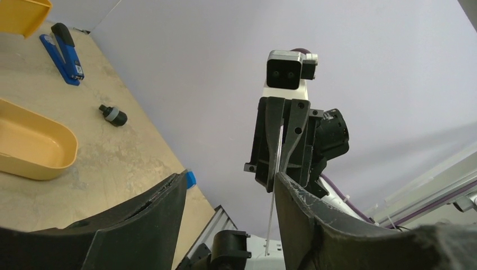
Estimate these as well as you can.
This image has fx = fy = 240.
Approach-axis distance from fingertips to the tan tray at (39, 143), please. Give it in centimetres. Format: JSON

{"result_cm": 19.3}

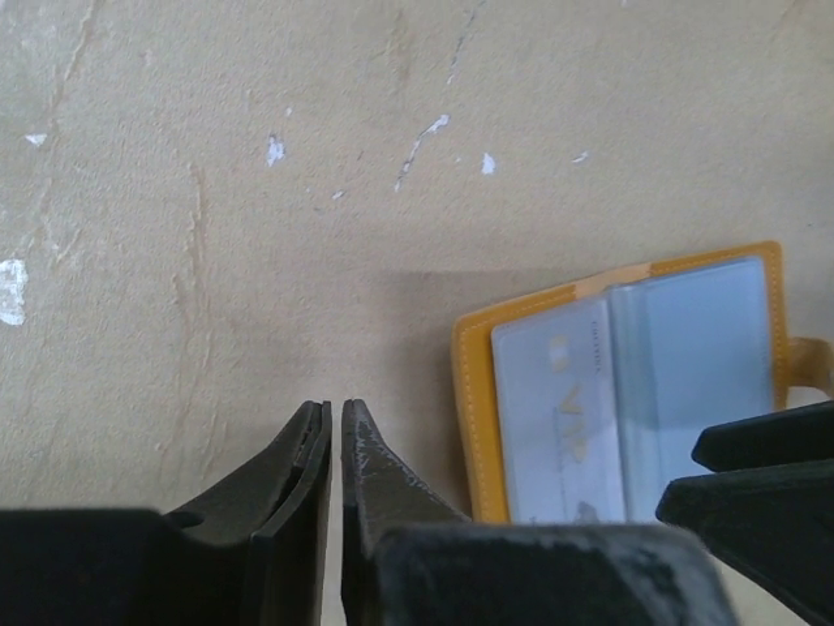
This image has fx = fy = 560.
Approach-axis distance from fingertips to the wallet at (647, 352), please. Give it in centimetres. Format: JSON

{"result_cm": 4.4}

